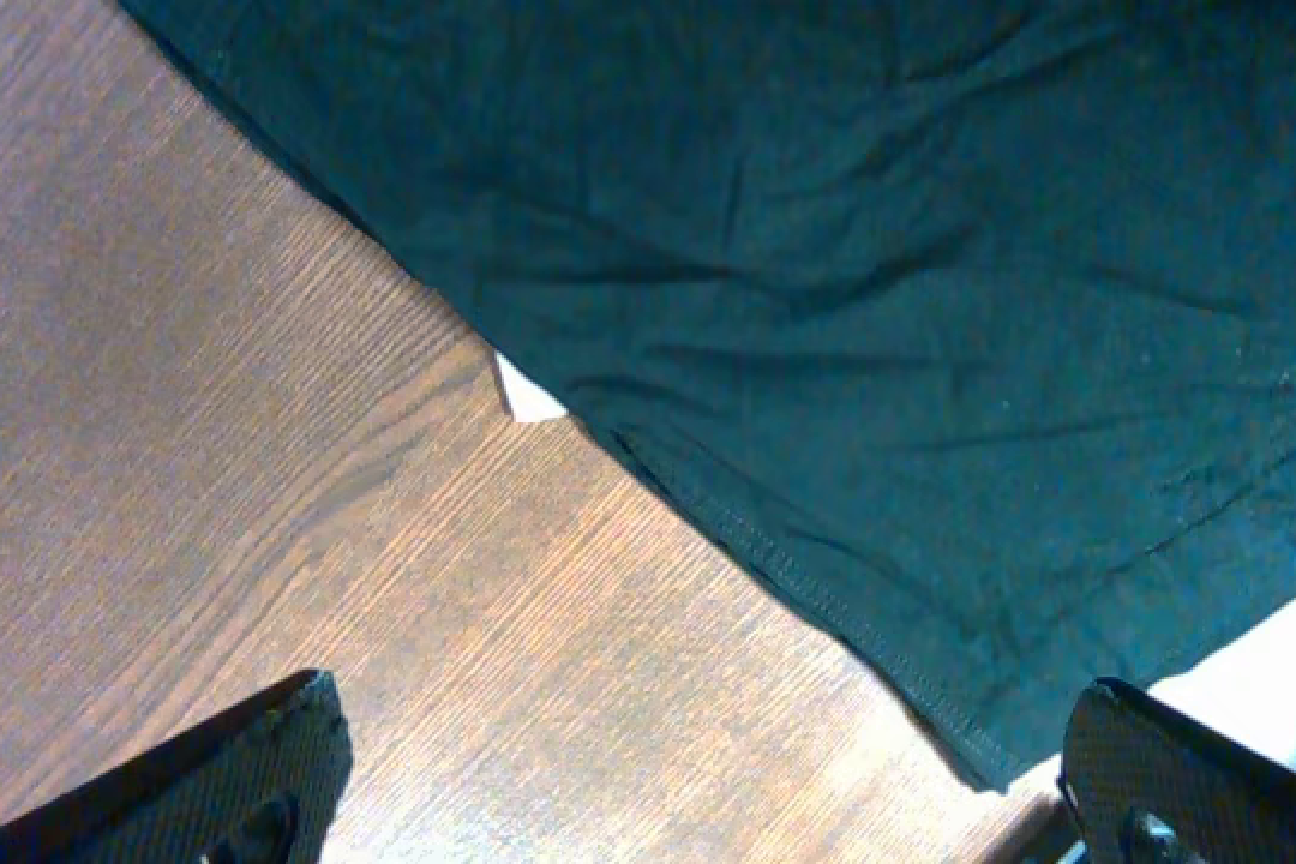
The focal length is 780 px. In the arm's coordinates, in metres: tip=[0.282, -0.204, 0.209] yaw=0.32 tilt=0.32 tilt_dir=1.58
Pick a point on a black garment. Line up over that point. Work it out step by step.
Black garment: at (978, 279)
Spot straight below the gripper: (653, 452)
Gap right in the picture ≈ 0.127 m
Gap up in the picture ≈ 0.068 m
Picture right, in the arm's axes = (cos(yaw), sin(yaw)) = (cos(0.32), sin(0.32)) = (0.949, 0.315)
Picture up, in the arm's axes = (-sin(yaw), cos(yaw)) = (-0.315, 0.949)
Move = gap right * picture right + gap up * picture up = 0.127 * (0.949, 0.315) + 0.068 * (-0.315, 0.949) = (0.099, 0.105) m
Goal = tip + move = (0.282, -0.204) + (0.099, 0.105) = (0.381, -0.099) m
Length of the move = sqrt(0.099^2 + 0.105^2) = 0.144 m
Lined up before moving (within 0.02 m)? 0.144 >= 0.02, so no
